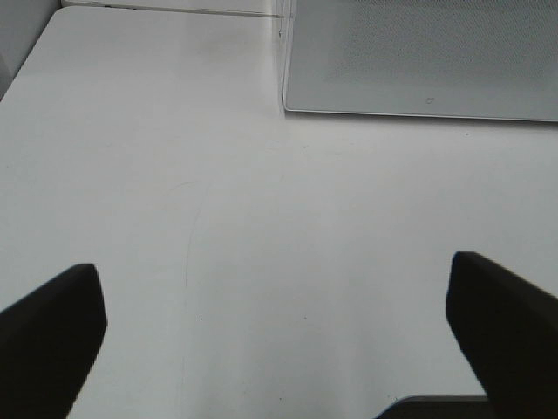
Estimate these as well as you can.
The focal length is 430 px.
Q: Pixel (42, 37) further away than pixel (322, 291)? Format: JSON
A: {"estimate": true}
Q: What is the depth separation between pixel (317, 377) and pixel (511, 86), the farther of the two? (in mm) Format: JSON
A: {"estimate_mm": 163}
Q: I wonder if pixel (420, 197) is further away from the camera than pixel (248, 369). Format: JSON
A: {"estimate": true}
Q: What's the depth of pixel (154, 405) in this frame? (in mm) Format: JSON
A: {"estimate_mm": 328}
Q: Tell me how far it is between pixel (511, 86) and pixel (420, 197). (in mm) Format: JSON
A: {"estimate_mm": 179}
